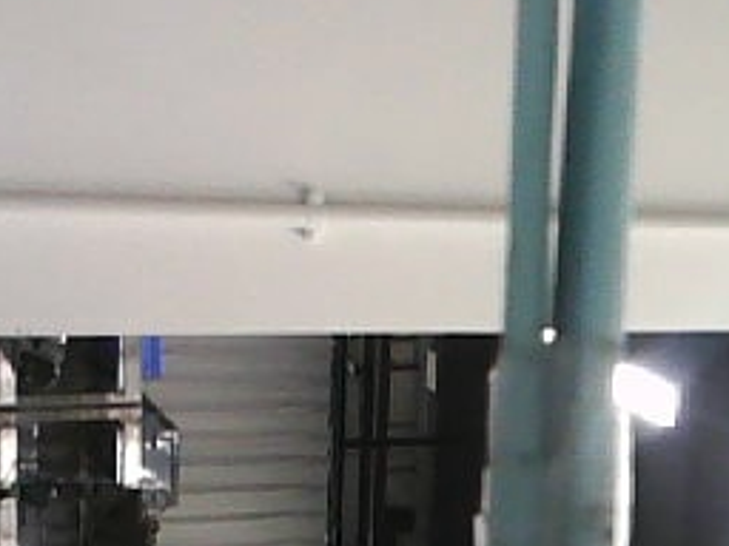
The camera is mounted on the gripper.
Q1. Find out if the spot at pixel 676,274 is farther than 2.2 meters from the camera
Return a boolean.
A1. false

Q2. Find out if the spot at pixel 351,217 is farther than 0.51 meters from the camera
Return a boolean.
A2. true

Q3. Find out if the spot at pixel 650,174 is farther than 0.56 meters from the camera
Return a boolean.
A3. true

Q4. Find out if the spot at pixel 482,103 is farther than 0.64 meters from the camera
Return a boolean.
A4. true

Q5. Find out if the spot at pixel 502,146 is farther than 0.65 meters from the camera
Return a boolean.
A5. true

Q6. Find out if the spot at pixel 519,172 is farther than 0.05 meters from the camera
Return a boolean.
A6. true

